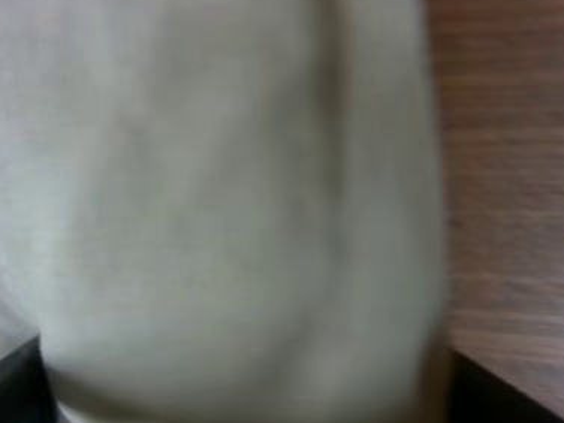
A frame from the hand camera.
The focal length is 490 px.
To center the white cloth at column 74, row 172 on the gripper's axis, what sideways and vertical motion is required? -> 0.043 m to the left and 0.023 m up
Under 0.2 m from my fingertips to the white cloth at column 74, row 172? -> yes
